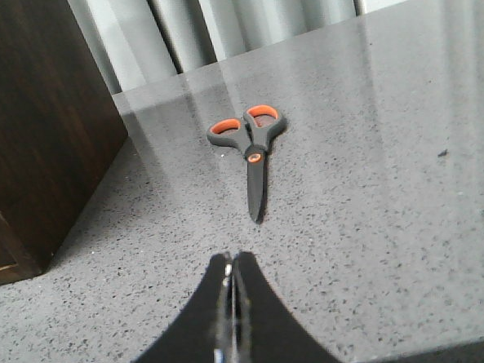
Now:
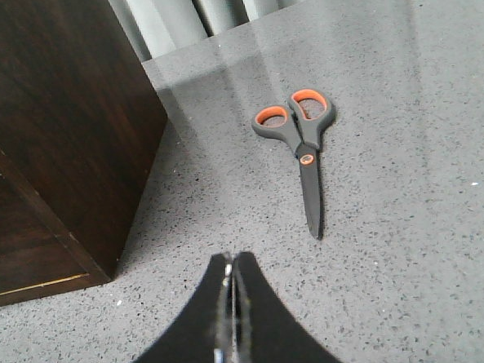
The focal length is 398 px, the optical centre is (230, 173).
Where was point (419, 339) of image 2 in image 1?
[347, 301]
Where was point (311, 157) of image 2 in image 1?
[258, 155]
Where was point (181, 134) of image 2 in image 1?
[139, 148]
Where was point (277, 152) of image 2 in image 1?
[229, 157]
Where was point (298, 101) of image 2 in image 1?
[253, 116]
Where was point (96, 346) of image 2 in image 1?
[14, 334]
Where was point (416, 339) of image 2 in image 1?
[344, 301]
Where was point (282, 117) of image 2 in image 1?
[237, 128]
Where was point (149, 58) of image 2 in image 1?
[119, 91]
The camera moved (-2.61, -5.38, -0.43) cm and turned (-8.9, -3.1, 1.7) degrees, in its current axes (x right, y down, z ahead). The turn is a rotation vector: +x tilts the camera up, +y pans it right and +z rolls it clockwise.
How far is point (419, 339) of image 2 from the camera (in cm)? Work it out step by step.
Match in image 1: (347, 301)
Lens distortion: small
With the camera's turn undone = (347, 301) rotated by (8.9, 3.1, -1.7) degrees = (369, 233)
Parallax in y = 233 − 339 = -106 px
Pixels from centre = 233 − 173 = 60 px
Depth = (focal length × move down − pixels from centre × move ahead) ÷ parallax = (398 × (-5.38) − 60 × (-0.43)) ÷ (-106) = (-2141.24 − (-25.8)) ÷ (-106) = -2115.44 ÷ (-106) = 20.0 cm
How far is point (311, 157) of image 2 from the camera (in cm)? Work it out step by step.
Match in image 1: (258, 155)
Lens distortion: small
With the camera's turn undone = (258, 155) rotated by (8.9, 3.1, -1.7) degrees = (279, 91)
Parallax in y = 91 − 157 = -66 px
Pixels from centre = 91 − 173 = -82 px
Depth = (focal length × move down − pixels from centre × move ahead) ÷ parallax = (398 × (-5.38) − (-82) × (-0.43)) ÷ (-66) = (-2141.24 − 35.26) ÷ (-66) = -2176.5 ÷ (-66) = 33.0 cm
